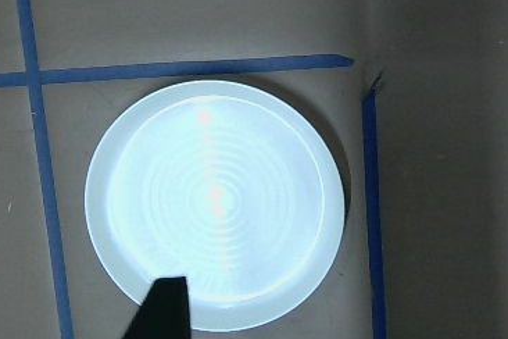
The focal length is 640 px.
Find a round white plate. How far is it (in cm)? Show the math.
Location: (214, 188)
Edge pixels: (96, 151), (335, 256)
Span in pixels = sqrt((335 - 96)^2 + (256 - 151)^2) = 261 px
True span ≈ 18.4 cm
Depth = focal length * true span / span in pixels = 640 * 18.4 / 261 = 45.1 cm
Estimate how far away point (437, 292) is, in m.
0.472
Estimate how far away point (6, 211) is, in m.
0.473
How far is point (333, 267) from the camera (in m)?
0.471
